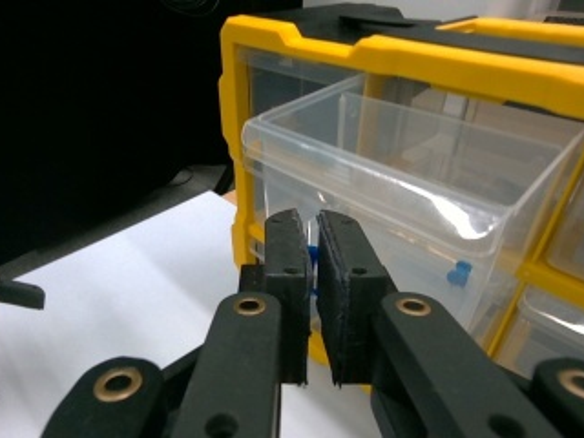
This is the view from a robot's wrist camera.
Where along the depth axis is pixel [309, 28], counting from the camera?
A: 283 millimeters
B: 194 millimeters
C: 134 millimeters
A

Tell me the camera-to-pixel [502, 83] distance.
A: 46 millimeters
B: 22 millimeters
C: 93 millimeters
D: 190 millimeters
D

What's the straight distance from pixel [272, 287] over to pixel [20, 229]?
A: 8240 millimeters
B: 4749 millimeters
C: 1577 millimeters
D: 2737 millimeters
C

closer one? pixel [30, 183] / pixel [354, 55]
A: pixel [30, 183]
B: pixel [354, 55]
B

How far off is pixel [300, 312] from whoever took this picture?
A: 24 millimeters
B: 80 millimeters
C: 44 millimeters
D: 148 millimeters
B

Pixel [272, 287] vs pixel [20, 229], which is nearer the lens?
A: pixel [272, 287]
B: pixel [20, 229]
A

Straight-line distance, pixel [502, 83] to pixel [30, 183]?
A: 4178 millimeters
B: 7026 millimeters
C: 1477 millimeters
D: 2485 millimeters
C

